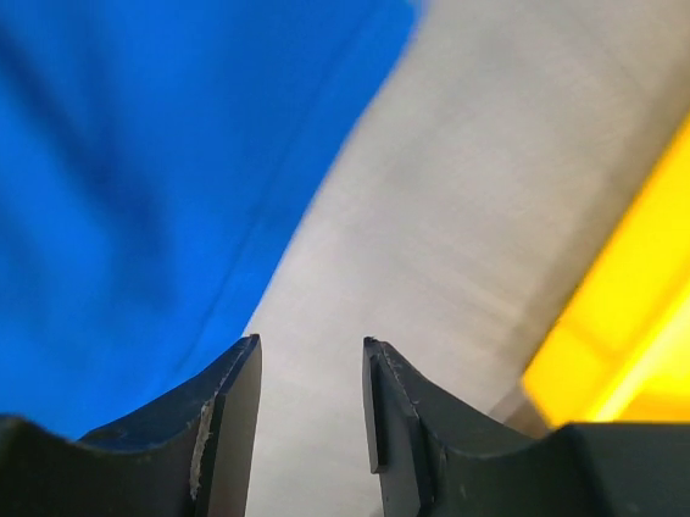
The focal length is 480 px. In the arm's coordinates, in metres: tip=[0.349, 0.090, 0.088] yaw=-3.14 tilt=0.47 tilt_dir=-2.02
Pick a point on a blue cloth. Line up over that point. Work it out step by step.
Blue cloth: pixel (132, 151)
Where the gripper would land: (281, 263)
Gap right in the image ≈ -0.055 m
Gap up in the image ≈ 0.050 m
Image right, in the arm's axes = (cos(yaw), sin(yaw)) = (cos(-3.14), sin(-3.14)) = (-1.000, -0.002)
Image up, in the arm's axes = (-sin(yaw), cos(yaw)) = (0.002, -1.000)
Move = gap right × image right + gap up × image up = -0.055 × (-1.000, -0.002) + 0.050 × (0.002, -1.000) = (0.055, -0.050) m
New position = tip + move = (0.349, 0.090) + (0.055, -0.050) = (0.404, 0.040) m
Distance to move = √(0.055² + (-0.050)²) = 0.074 m
Lined up to begin with (within 0.02 m)? 0.074 ≥ 0.02, so no
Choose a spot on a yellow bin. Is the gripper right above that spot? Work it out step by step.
Yellow bin: pixel (625, 354)
Where the gripper would land: (281, 263)
Gap right in the image ≈ 0.148 m
Gap up in the image ≈ -0.035 m
Image right, in the arm's axes = (cos(yaw), sin(yaw)) = (cos(-3.14), sin(-3.14)) = (-1.000, -0.002)
Image up, in the arm's axes = (-sin(yaw), cos(yaw)) = (0.002, -1.000)
Move = gap right × image right + gap up × image up = 0.148 × (-1.000, -0.002) + (-0.035) × (0.002, -1.000) = (-0.148, 0.035) m
New position = tip + move = (0.349, 0.090) + (-0.148, 0.035) = (0.201, 0.125) m
Distance to move = √((-0.148)² + 0.035²) = 0.152 m
Lined up (within 0.02 m)? 0.152 ≥ 0.02, so no
